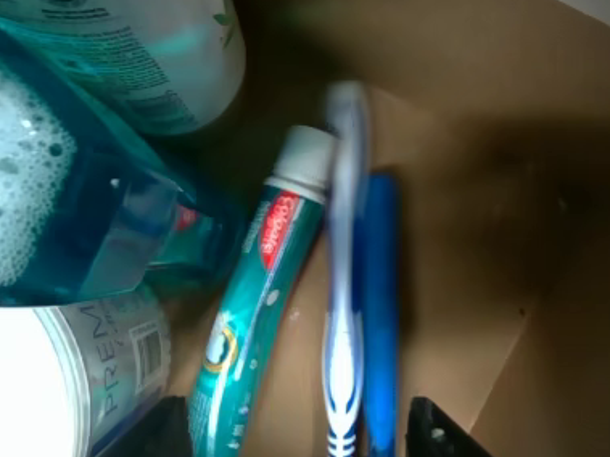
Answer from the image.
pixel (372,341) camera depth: 0.176 m.
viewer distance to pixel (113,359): 0.130 m.
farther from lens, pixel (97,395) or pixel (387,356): Pixel (387,356).
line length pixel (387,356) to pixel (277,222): 0.058 m.
